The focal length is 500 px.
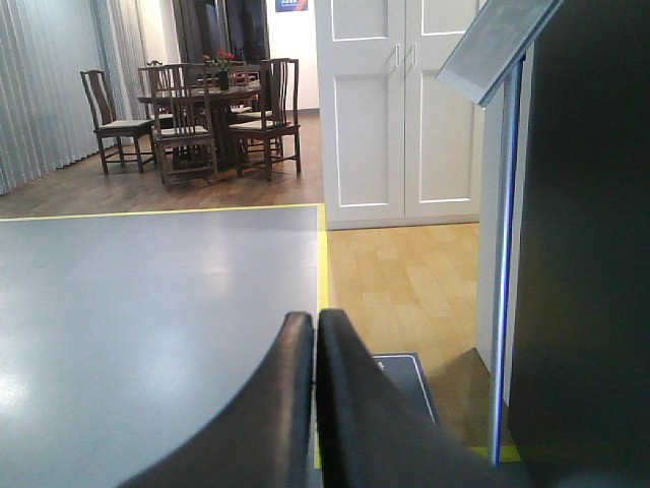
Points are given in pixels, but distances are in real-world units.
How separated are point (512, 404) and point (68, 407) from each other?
133.8cm

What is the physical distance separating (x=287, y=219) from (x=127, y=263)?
3.013 ft

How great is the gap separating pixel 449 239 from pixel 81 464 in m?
1.788

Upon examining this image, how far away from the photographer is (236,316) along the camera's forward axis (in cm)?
203.7

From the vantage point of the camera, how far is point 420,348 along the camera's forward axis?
1.687 metres

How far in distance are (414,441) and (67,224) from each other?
359.3cm

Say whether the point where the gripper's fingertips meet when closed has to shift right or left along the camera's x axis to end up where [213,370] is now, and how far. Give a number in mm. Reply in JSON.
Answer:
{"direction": "left", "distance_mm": 344}

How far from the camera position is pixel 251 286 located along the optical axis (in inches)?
88.44

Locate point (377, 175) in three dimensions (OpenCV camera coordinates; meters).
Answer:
(0.342, -0.266, 2.618)

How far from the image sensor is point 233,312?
6.771ft

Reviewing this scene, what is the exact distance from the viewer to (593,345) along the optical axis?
838mm

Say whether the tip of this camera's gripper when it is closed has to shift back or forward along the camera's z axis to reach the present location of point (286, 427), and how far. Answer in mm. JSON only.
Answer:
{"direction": "back", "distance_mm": 51}

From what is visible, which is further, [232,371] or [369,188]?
[369,188]

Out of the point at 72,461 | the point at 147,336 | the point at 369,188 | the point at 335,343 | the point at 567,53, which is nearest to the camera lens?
the point at 335,343

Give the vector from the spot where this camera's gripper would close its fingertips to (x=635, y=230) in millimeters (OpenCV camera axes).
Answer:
(456, -24, 587)

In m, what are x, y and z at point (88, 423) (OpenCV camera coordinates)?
(-0.686, 0.605, 1.541)

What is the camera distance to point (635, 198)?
2.307 feet

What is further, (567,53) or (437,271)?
(437,271)

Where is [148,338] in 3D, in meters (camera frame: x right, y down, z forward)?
(-0.636, 0.436, 1.943)

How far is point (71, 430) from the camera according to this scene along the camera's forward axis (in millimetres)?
1503

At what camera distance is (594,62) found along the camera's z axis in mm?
779

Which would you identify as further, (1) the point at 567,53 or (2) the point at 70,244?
(2) the point at 70,244

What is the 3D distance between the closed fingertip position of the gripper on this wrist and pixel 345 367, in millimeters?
32

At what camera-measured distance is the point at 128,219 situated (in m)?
3.291

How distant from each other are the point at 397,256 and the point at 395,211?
1.278 ft

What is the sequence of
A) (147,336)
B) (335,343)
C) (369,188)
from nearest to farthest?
(335,343)
(147,336)
(369,188)

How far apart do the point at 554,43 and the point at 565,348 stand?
1.851 feet
